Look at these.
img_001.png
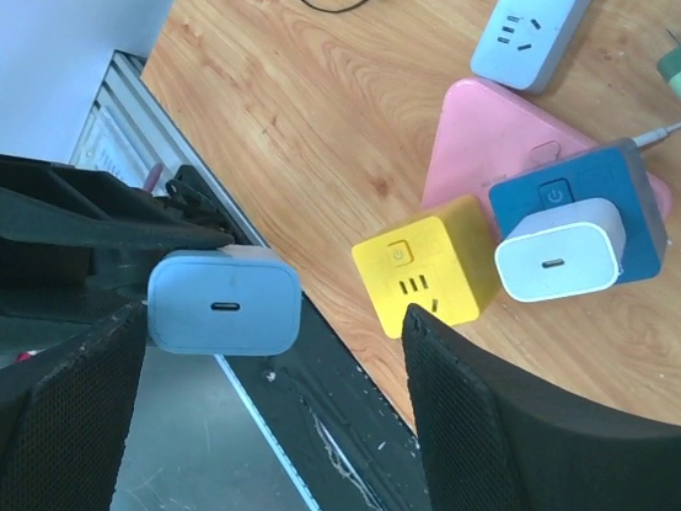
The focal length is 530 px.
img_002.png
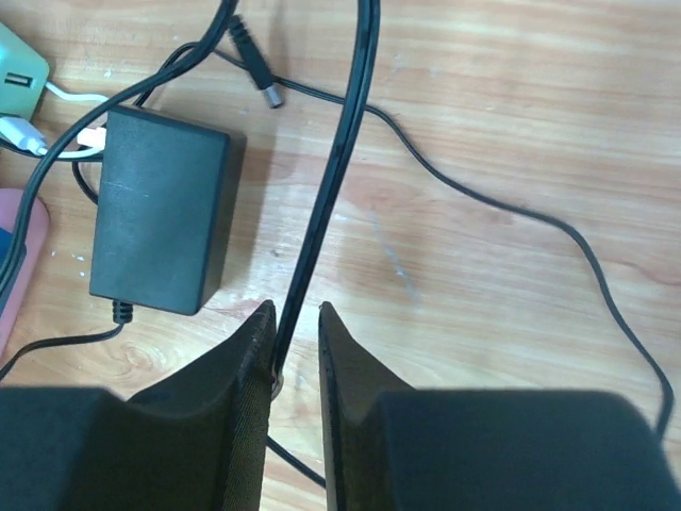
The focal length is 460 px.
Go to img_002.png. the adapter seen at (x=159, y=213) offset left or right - Left by 5.0 centimeters.
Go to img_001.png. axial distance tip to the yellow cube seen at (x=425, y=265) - 9.2 centimeters.
